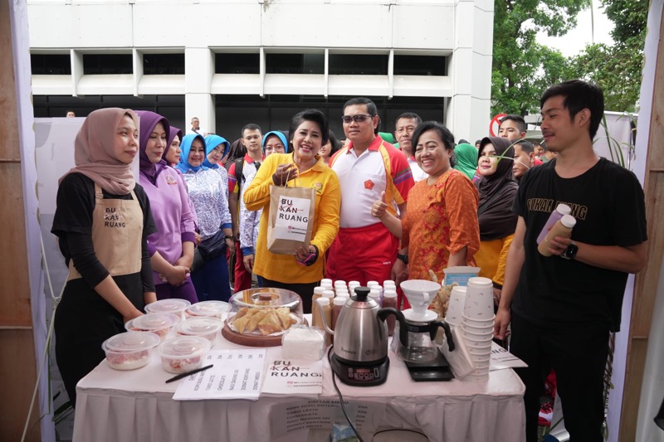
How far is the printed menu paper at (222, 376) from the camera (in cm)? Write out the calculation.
Edges: (178, 385), (262, 383)
Real size ≈ 28.7 cm
Size in the image = √((262 − 178)² + (385 − 383)²) = 84 px
Focal length ≈ 410 px
Depth = focal length × real size ÷ size in the image = 410 × 28.7 ÷ 84 = 140.1 cm
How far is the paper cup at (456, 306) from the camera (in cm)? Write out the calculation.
Edges: (460, 286), (451, 325)
Real size ≈ 15.3 cm
Size in the image = √((460 − 451)² + (325 − 286)²) = 40 px
Depth = focal length × real size ÷ size in the image = 410 × 15.3 ÷ 40 = 156.8 cm
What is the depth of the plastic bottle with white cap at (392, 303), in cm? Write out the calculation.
Edges: (389, 289), (389, 336)
Real size ≈ 19.1 cm
Size in the image = 336 − 289 = 47 px
Depth = focal length × real size ÷ size in the image = 410 × 19.1 ÷ 47 = 166.6 cm
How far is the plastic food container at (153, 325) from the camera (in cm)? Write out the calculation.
Edges: (128, 321), (173, 334)
Real size ≈ 19.7 cm
Size in the image = √((173 − 128)² + (334 − 321)²) = 47 px
Depth = focal length × real size ÷ size in the image = 410 × 19.7 ÷ 47 = 171.9 cm
